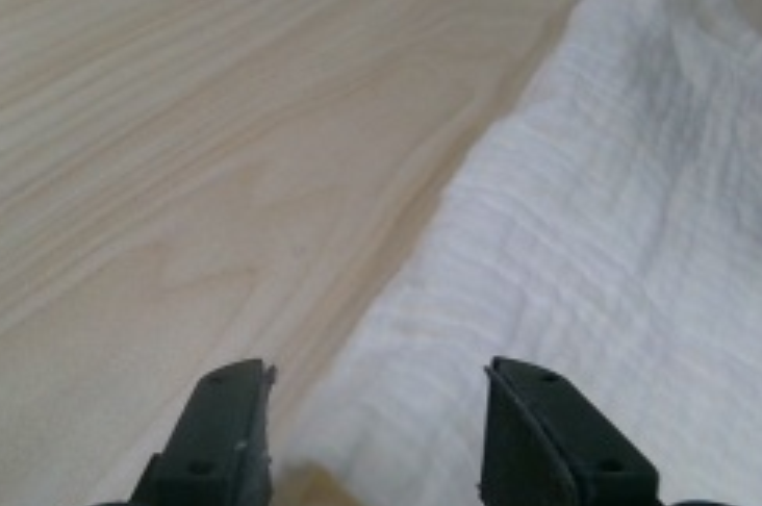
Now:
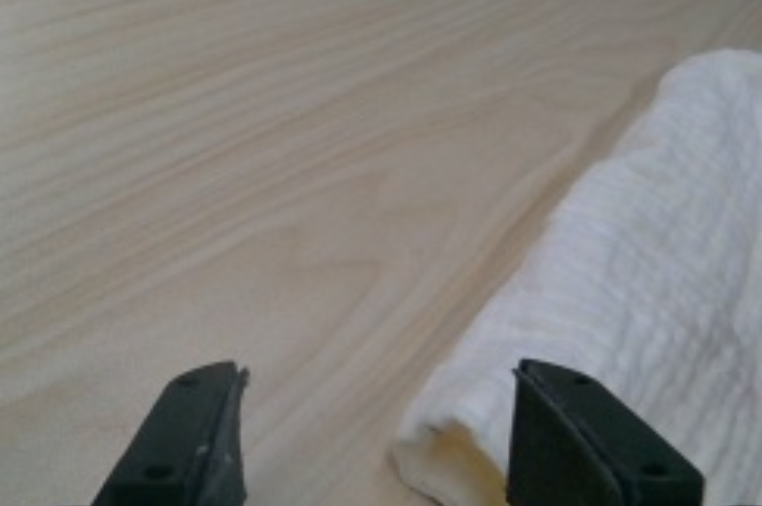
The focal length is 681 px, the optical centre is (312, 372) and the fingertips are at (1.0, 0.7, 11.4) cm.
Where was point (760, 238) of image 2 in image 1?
[679, 184]
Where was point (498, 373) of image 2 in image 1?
[367, 395]
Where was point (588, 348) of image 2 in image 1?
[472, 348]
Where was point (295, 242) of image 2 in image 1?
[160, 258]
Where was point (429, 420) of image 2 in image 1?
[289, 462]
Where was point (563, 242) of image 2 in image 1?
[451, 224]
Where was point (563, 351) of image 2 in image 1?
[443, 356]
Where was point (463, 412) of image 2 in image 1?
[318, 453]
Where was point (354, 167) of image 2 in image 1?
[227, 161]
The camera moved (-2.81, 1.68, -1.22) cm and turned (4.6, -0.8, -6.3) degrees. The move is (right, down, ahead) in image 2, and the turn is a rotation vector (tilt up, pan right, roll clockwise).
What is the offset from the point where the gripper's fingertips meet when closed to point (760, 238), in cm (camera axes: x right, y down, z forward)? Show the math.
Same point in image 1: (679, 184)
Lens distortion: small
With the camera's turn undone = (679, 184) rotated by (-4.6, 0.8, 6.3) degrees = (701, 282)
Parallax in x = 701 - 760 = -59 px
Pixels from centre = 701 - 312 = 389 px
Depth = (focal length * move right - pixels from centre * move ahead) / parallax = (681 * (-2.81) - 389 * (-1.22)) / (-59) = (-1913.61 - (-474.58)) / (-59) = -1439.03 / (-59) = 24.4 cm
Right of the camera = (x - centre x) * depth / focal length = (760 - 312) * 24.4 / 681 = 16.1 cm
Down from the camera = (y - centre y) * depth / focal length = (238 - 372) * 24.4 / 681 = -4.8 cm
From the fingertips = (right, down, depth) - fingertips = (16.1, -4.8, 24.4) - (1.0, 0.7, 11.4) = (15.1, -5.5, 13.0) cm
Between the fingers? no
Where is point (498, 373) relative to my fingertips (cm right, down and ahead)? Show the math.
Same point in image 1: (367, 395)
Lens distortion: small
With the camera's turn undone = (367, 395) rotated by (-4.6, 0.8, 6.3) degrees = (371, 456)
Parallax in x = 371 - 498 = -127 px
Pixels from centre = 371 - 312 = 59 px
Depth = (focal length * move right - pixels from centre * move ahead) / parallax = (681 * (-2.81) - 59 * (-1.22)) / (-127) = (-1913.61 - (-71.98)) / (-127) = -1841.63 / (-127) = 14.5 cm
Right of the camera = (x - centre x) * depth / focal length = (498 - 312) * 14.5 / 681 = 4.0 cm
Down from the camera = (y - centre y) * depth / focal length = (373 - 372) * 14.5 / 681 = 0.0 cm
From the fingertips = (right, down, depth) - fingertips = (4.0, 0.0, 14.5) - (1.0, 0.7, 11.4) = (3.0, -0.7, 3.1) cm
Between the fingers? no
